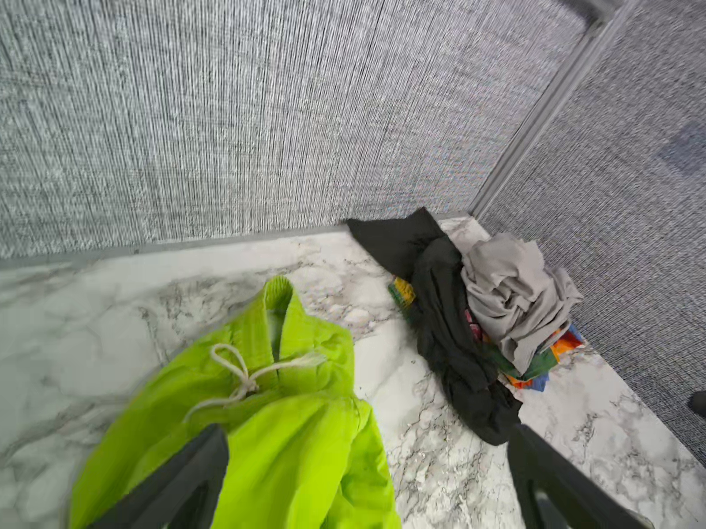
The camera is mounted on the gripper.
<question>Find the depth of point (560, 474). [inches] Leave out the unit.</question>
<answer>2.6</answer>
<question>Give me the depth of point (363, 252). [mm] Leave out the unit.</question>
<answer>577</answer>
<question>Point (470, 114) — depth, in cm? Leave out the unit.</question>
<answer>61.8</answer>
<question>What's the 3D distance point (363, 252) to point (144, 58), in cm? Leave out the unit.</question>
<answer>39.5</answer>
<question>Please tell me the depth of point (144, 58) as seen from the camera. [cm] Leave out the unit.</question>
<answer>33.5</answer>
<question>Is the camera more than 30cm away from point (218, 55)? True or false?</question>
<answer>true</answer>
